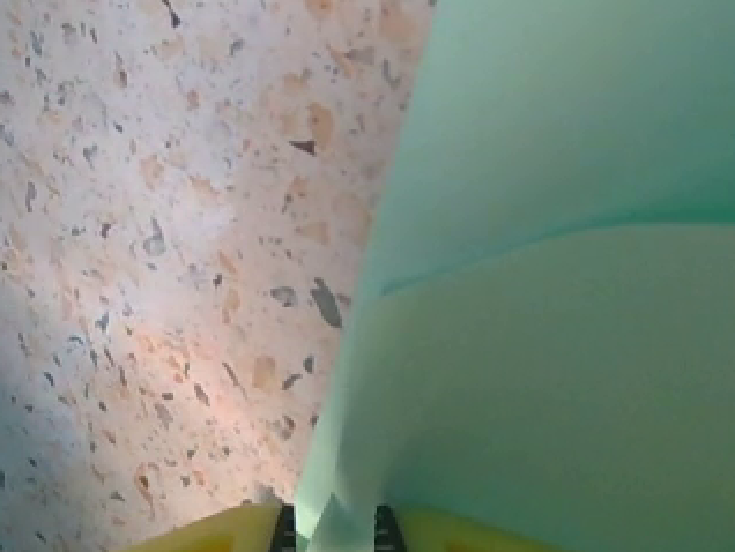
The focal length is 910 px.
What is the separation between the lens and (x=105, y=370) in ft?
0.41

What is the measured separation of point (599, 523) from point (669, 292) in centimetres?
2.2

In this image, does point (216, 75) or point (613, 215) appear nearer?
point (613, 215)

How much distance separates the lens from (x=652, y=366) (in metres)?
0.07

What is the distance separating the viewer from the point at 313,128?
8.5 cm

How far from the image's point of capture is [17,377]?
14.3 cm

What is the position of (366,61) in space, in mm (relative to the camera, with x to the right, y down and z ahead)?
(0, -19, 78)

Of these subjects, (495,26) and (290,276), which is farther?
(290,276)

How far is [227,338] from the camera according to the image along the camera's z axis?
104mm

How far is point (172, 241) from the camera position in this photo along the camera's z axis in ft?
0.34

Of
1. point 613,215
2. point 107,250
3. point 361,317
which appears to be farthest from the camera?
point 107,250

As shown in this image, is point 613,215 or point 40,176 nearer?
point 613,215

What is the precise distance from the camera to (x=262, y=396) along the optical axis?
10.3cm

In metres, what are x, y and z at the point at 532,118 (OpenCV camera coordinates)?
(0.013, -0.012, 0.069)

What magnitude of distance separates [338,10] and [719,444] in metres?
0.05

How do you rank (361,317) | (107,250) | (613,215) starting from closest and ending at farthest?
(613,215), (361,317), (107,250)

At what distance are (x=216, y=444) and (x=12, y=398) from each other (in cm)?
5.2

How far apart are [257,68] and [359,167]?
0.01 meters

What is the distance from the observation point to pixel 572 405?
7.5 centimetres

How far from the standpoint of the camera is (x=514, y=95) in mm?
69

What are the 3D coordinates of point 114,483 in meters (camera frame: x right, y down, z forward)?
(-0.037, 0.030, 0.133)
